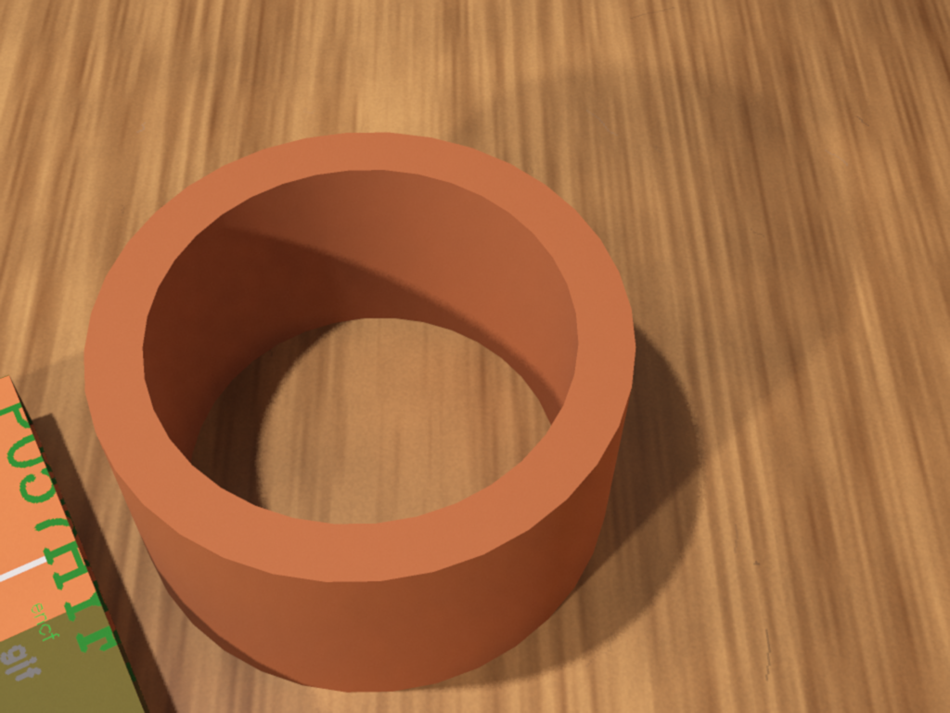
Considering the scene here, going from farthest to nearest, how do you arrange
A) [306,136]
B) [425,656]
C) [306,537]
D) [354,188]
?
1. [306,136]
2. [354,188]
3. [425,656]
4. [306,537]

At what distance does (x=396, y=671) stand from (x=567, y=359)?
0.07 m

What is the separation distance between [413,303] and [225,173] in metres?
0.05

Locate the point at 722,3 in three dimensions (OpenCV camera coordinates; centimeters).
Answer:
(6.7, -9.5, 35.0)

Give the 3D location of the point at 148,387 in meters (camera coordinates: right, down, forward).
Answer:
(-0.057, 0.005, 0.224)

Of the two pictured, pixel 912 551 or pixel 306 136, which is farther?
pixel 306 136

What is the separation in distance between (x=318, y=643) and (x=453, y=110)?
153 millimetres

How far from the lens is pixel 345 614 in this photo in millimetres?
210

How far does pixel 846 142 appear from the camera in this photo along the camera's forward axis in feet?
1.05

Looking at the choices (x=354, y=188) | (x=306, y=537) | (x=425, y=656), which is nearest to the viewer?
(x=306, y=537)

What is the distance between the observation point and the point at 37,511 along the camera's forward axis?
0.24 m

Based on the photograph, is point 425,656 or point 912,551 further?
point 912,551

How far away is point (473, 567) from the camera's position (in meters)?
0.20

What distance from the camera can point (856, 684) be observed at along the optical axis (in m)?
0.24

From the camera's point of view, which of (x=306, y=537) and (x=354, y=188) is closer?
(x=306, y=537)

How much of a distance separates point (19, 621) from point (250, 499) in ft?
0.17

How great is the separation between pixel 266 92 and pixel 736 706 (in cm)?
18.8

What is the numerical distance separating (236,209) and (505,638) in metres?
0.09

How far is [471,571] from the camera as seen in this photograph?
20.6 cm

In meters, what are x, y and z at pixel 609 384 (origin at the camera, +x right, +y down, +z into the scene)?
(0.023, 0.005, 0.221)

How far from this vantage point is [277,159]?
250 millimetres

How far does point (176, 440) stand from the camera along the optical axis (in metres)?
0.25

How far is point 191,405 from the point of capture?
0.26m
